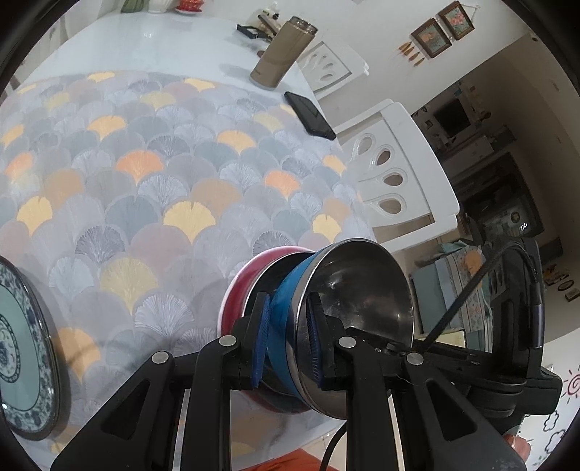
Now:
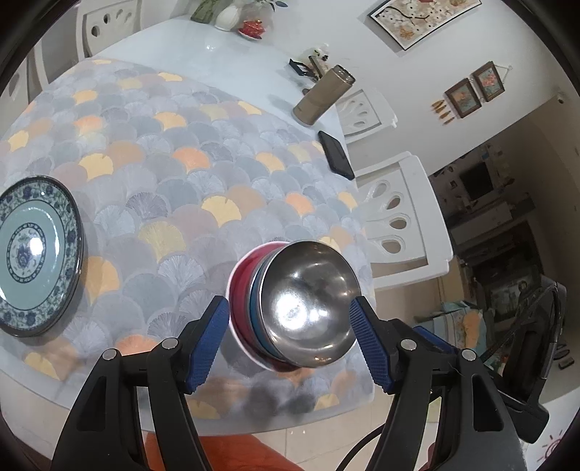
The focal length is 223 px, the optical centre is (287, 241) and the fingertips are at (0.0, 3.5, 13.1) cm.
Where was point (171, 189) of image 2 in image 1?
[123, 212]
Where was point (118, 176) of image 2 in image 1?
[60, 218]
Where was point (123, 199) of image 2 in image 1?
[71, 246]
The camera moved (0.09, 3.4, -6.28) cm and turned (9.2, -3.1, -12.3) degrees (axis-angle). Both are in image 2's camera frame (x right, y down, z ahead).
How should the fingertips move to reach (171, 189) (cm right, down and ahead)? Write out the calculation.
In image 1: (123, 212)
Lens distortion: too large to triangulate
Estimated depth ≈ 25.3 cm
Right of the camera ≈ -14.9 cm
Down from the camera ≈ -6.7 cm
Offset = (right, down, depth) - fingertips = (-14.9, -6.7, 25.3) - (0.0, 3.5, 13.1) = (-14.9, -10.2, 12.2) cm
Between the fingers? no
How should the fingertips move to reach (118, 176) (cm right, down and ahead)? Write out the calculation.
In image 1: (60, 218)
Lens distortion: too large to triangulate
Estimated depth ≈ 21.2 cm
Right of the camera ≈ -21.3 cm
Down from the camera ≈ -8.2 cm
Offset = (right, down, depth) - fingertips = (-21.3, -8.2, 21.2) - (0.0, 3.5, 13.1) = (-21.3, -11.7, 8.1) cm
Between the fingers? no
